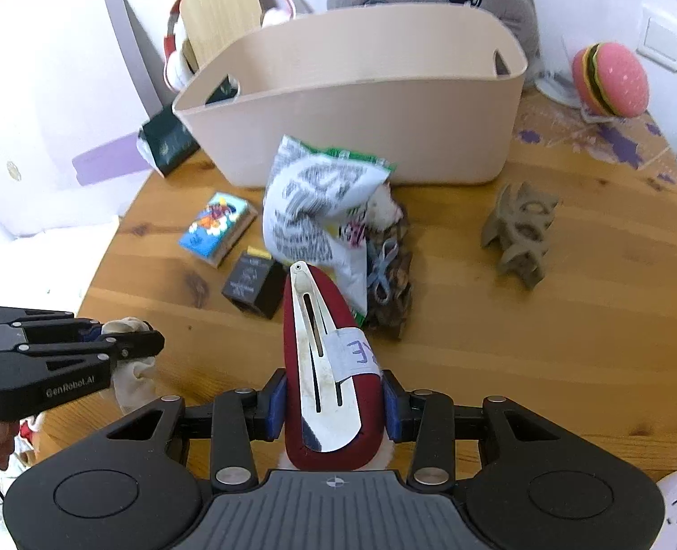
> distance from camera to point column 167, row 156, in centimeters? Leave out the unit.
35.8
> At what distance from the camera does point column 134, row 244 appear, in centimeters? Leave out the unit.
32.6
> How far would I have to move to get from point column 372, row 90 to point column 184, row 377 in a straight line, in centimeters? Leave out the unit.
23.7
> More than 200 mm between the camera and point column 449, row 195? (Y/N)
Y
